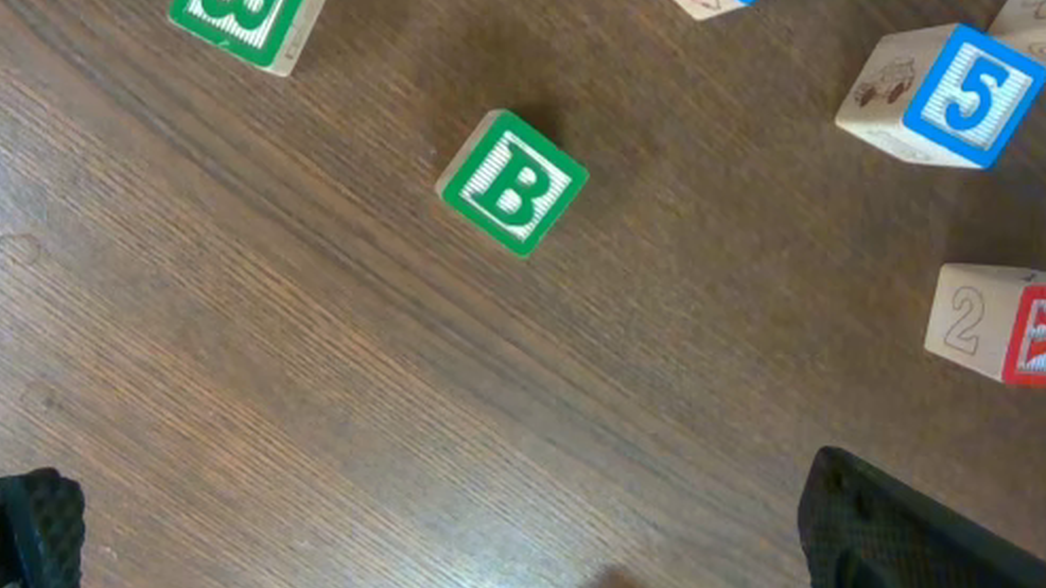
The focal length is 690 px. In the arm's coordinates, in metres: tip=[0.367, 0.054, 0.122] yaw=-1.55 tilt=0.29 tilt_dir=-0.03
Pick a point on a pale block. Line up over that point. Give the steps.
Pale block: pixel (1017, 315)
Going straight down, the gripper lands at: (412, 297)
Offset right in the image ≈ 0.176 m
Offset up in the image ≈ 0.002 m
Image right, in the arm's axes = (cos(yaw), sin(yaw)) = (cos(-1.55), sin(-1.55)) = (0.021, -1.000)
Image up, in the arm's axes = (-sin(yaw), cos(yaw)) = (1.000, 0.021)
Move = offset right × image right + offset up × image up = 0.176 × (0.021, -1.000) + 0.002 × (1.000, 0.021) = (0.006, -0.176) m
New position = tip + move = (0.367, 0.054) + (0.006, -0.176) = (0.373, -0.122) m
Distance to move = √(0.006² + (-0.176)²) = 0.176 m
Already lined up (within 0.02 m)? 0.176 ≥ 0.02, so no
